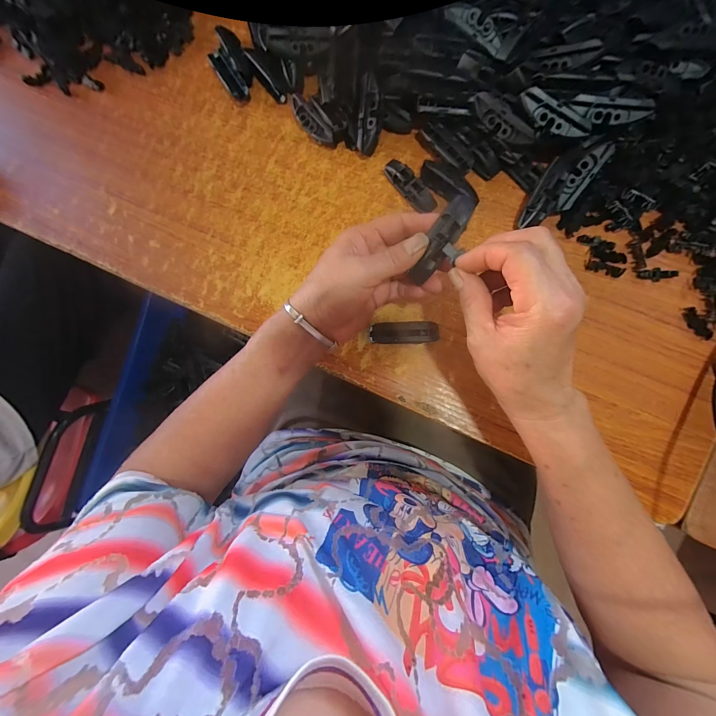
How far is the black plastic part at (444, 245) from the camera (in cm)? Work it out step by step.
Edges: (466, 194), (420, 285)
Real span ~ 8.1 cm
Span in the image = sqrt((466 - 420)**2 + (285 - 194)**2) = 102 px
Focal length ~ 320 px
Distance = focal length * real span / span in the image = 320 * 8.1 / 102 = 25.4 cm
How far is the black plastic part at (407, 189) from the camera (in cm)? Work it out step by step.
Edges: (388, 162), (432, 211)
Real span ~ 7.3 cm
Span in the image = sqrt((432 - 388)**2 + (211 - 162)**2) = 66 px
Distance = focal length * real span / span in the image = 320 * 7.3 / 66 = 35.4 cm
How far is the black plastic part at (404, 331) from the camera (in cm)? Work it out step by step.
Edges: (368, 334), (439, 332)
Real span ~ 7.6 cm
Span in the image = sqrt((439 - 368)**2 + (334 - 332)**2) = 71 px
Distance = focal length * real span / span in the image = 320 * 7.6 / 71 = 34.3 cm
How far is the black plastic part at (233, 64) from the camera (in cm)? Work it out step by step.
Edges: (216, 26), (248, 101)
Real span ~ 9.7 cm
Span in the image = sqrt((248 - 216)**2 + (101 - 26)**2) = 82 px
Distance = focal length * real span / span in the image = 320 * 9.7 / 82 = 37.9 cm
